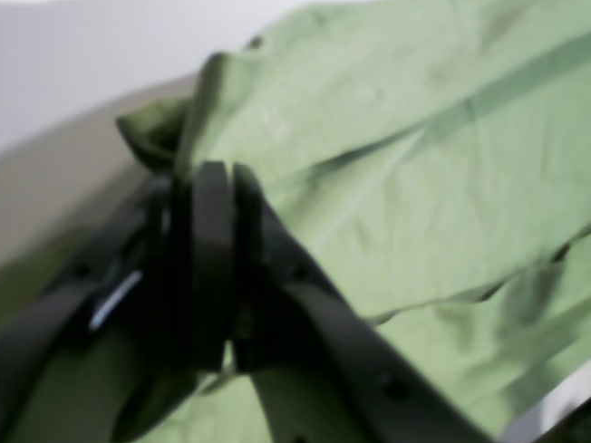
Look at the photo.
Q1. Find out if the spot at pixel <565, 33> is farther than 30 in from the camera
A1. No.

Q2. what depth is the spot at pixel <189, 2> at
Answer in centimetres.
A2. 16.8 cm.

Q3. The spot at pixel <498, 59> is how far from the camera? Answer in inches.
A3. 10.3 in.

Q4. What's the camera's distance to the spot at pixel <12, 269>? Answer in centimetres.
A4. 13.8 cm.

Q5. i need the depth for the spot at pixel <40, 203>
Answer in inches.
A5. 5.6 in.

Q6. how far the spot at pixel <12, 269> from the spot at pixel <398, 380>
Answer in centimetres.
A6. 12.2 cm.

